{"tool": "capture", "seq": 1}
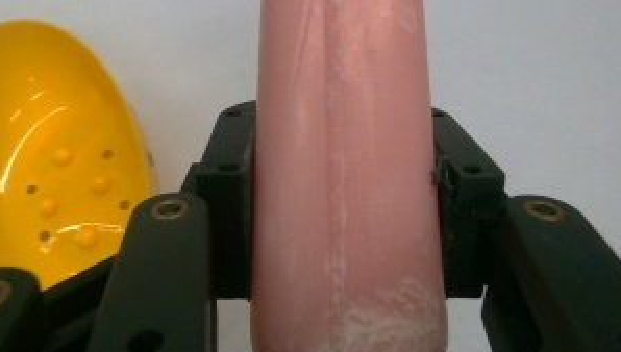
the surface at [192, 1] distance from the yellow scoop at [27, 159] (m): 0.12
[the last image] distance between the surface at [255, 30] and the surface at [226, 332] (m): 0.15
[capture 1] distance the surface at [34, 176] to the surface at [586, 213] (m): 0.24
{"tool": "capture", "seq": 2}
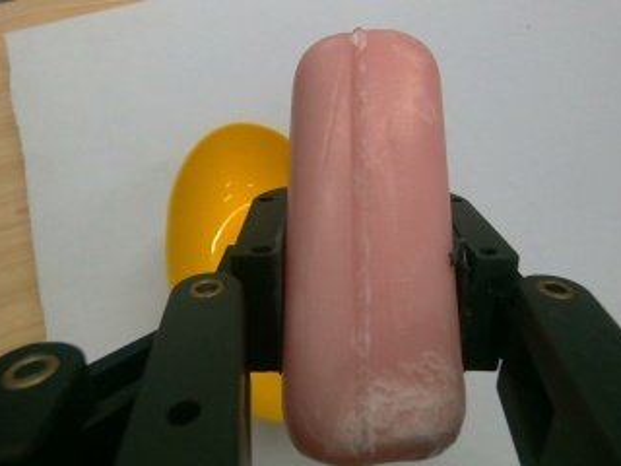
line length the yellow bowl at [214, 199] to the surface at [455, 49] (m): 0.21
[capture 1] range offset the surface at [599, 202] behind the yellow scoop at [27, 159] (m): 0.03
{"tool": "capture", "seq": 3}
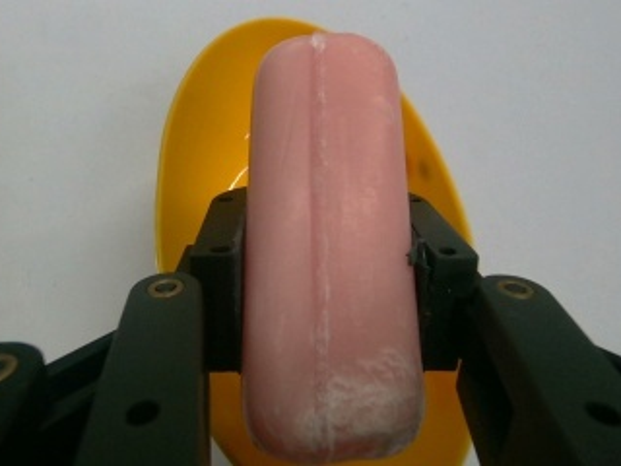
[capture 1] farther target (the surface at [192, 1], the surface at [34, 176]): surface at [192, 1]
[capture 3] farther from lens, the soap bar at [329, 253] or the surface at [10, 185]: surface at [10, 185]
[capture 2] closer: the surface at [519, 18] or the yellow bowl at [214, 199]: yellow bowl at [214, 199]
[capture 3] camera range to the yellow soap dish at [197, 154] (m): 0.11
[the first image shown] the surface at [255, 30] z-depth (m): 0.23
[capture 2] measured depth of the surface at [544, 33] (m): 0.30
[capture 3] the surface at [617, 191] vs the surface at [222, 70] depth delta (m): 0.06
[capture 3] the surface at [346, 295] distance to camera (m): 0.06
